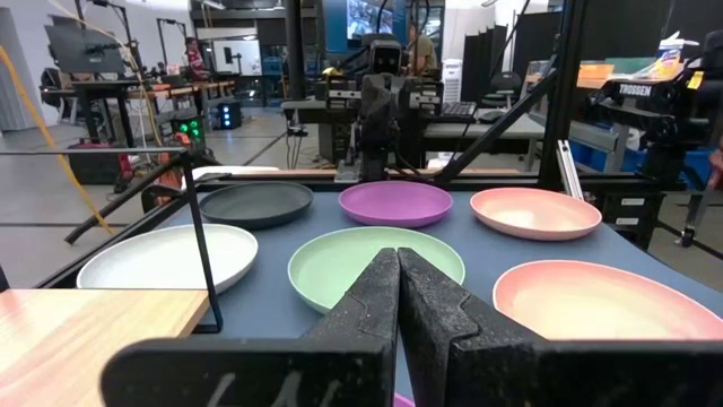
Prompt: Right or left: which way to slide the gripper toward the green plate at [328, 263]?
Response: Left.

Prompt: Distance from the jaw tips to the green plate at [328, 263] along the approach axis?
Response: 12 in.

